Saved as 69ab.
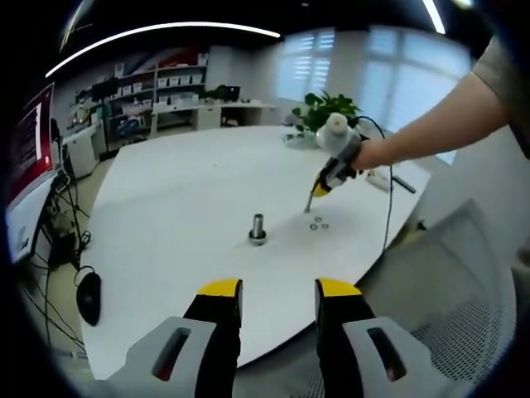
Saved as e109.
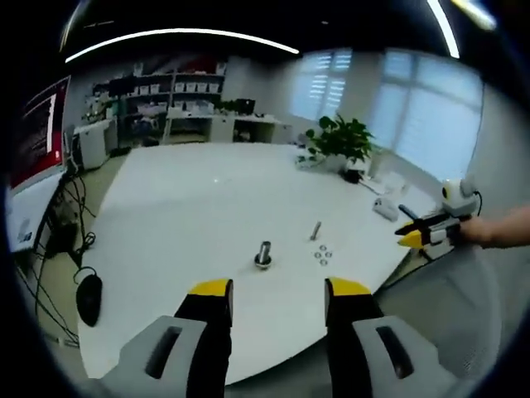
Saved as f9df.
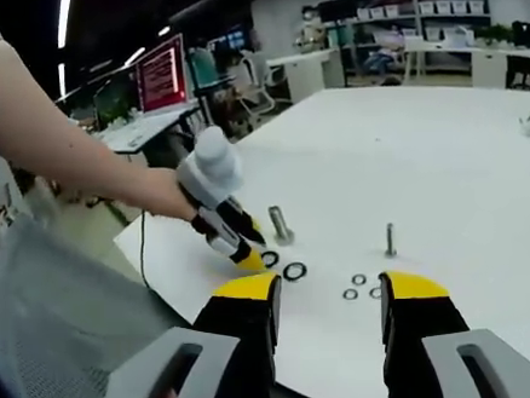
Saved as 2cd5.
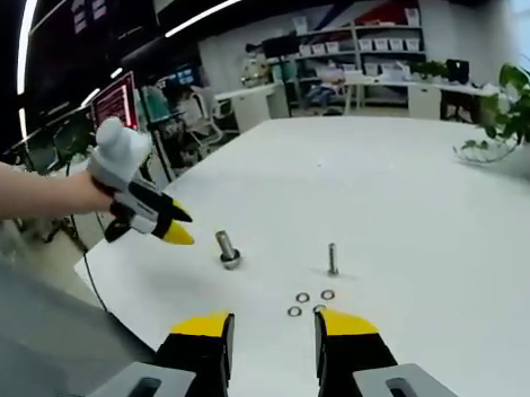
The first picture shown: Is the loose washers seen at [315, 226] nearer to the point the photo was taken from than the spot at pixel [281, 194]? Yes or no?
yes
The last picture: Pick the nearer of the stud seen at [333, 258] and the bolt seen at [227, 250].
stud
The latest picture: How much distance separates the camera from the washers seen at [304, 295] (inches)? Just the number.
12.1
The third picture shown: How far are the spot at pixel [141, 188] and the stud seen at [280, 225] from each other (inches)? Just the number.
8.3
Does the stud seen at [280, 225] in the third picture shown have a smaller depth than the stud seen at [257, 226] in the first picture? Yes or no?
no
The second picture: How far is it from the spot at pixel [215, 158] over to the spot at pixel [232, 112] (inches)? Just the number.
115.1
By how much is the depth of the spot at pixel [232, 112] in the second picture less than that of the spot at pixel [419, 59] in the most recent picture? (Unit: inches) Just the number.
22.8
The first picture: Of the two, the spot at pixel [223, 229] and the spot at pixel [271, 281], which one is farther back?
spot at pixel [223, 229]
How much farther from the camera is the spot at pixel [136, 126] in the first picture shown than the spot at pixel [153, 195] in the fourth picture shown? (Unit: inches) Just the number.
101.1
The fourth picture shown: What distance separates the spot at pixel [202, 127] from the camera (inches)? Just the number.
103.6
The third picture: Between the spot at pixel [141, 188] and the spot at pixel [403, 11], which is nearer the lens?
spot at pixel [141, 188]
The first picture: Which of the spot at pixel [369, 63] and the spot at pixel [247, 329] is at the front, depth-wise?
spot at pixel [247, 329]
